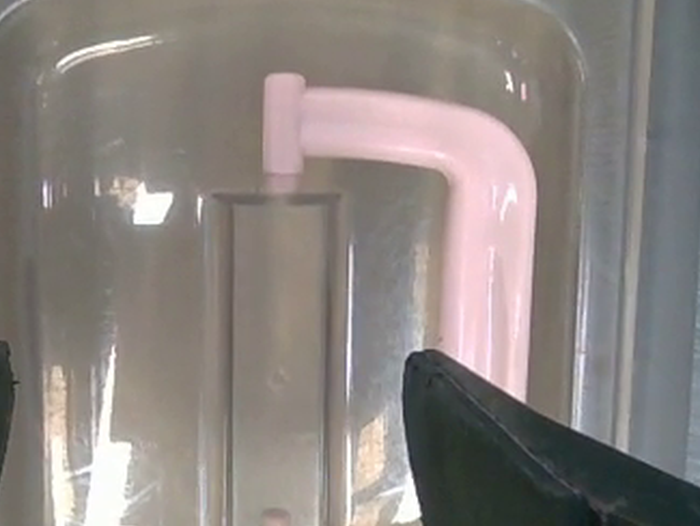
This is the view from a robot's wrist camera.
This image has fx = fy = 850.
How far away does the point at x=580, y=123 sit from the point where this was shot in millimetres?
roughly 199 mm

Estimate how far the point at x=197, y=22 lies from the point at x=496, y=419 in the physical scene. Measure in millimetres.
roughly 114 mm

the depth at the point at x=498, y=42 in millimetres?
roughly 194 mm

